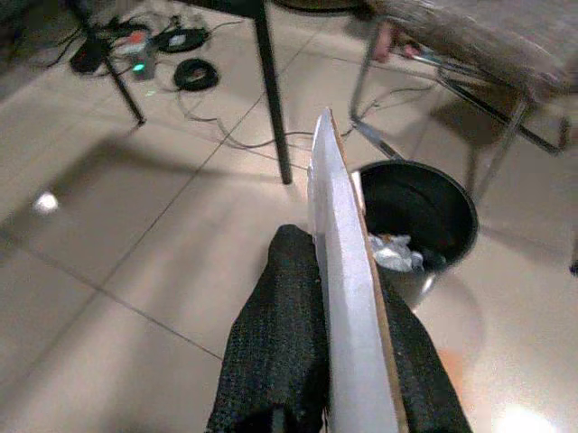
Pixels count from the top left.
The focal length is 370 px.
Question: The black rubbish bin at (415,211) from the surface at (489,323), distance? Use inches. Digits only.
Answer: 10.8

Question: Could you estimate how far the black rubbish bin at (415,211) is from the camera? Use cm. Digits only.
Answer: 76.4

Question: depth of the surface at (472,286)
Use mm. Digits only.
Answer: 799

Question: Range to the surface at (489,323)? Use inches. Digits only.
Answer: 29.6

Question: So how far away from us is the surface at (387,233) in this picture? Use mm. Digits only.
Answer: 826

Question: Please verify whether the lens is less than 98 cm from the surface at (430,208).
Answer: yes

